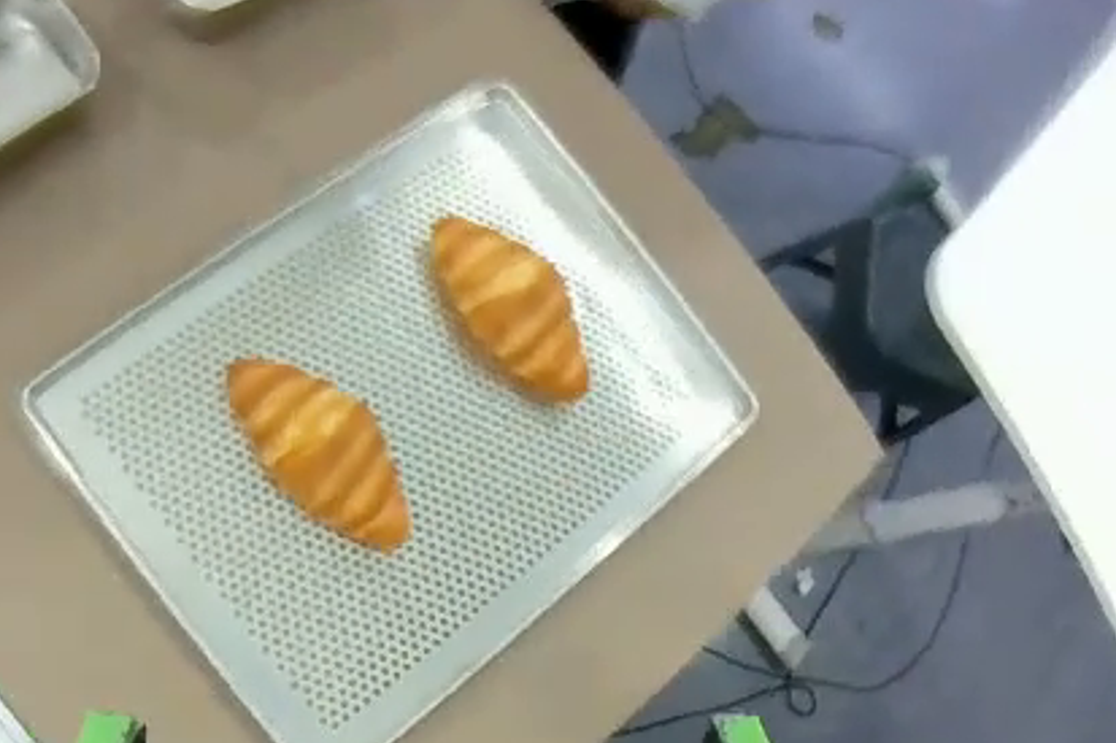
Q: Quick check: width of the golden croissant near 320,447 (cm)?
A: 6.8cm.
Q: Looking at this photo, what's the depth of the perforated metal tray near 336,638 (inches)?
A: 23.3in.
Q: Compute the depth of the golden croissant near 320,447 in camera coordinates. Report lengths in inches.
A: 22.0in.
